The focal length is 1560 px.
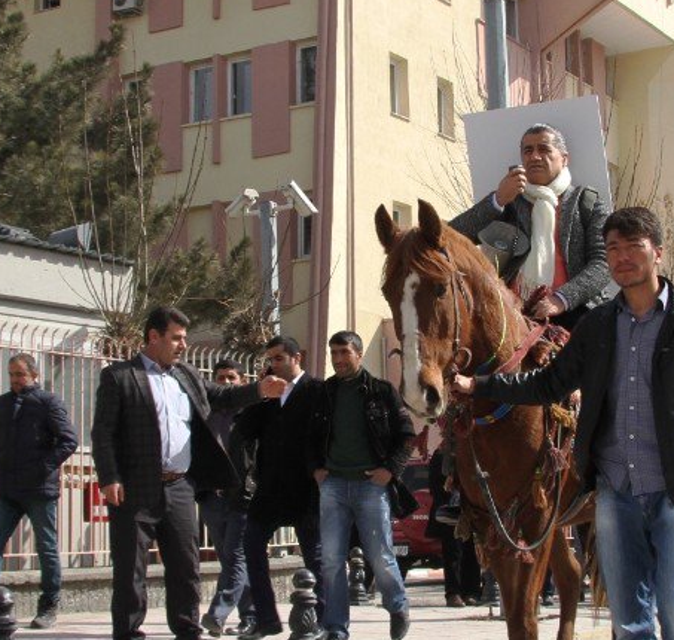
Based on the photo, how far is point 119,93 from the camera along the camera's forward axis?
26986 mm

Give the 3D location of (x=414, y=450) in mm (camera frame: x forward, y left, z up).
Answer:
(10269, -510, -856)

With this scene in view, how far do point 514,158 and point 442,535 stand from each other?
841cm

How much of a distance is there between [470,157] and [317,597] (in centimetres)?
287

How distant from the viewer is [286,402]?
10947 millimetres

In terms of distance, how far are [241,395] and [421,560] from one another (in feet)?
36.1

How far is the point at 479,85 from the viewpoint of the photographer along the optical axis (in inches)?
1125

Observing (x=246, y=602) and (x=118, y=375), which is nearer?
(x=118, y=375)

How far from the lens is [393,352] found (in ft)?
21.4

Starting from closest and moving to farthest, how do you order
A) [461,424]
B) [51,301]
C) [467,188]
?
[461,424], [51,301], [467,188]

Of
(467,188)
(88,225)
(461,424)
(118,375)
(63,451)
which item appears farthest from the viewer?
(467,188)

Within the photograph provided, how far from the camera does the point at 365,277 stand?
1097 inches

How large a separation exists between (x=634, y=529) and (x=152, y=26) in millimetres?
26212

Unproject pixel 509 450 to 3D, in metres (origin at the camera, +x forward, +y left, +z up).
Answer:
(6.82, -0.76, -0.57)

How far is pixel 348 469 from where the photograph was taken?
1034cm

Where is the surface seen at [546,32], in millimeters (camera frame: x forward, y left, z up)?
(33232, -4495, 6172)

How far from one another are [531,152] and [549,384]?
169 centimetres

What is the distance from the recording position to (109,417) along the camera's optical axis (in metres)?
9.59

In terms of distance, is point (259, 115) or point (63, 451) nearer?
point (63, 451)

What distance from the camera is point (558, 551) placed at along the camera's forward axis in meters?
7.90

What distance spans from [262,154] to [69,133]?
18.7 ft

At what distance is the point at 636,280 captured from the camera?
6.29 metres

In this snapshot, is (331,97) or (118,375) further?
(331,97)
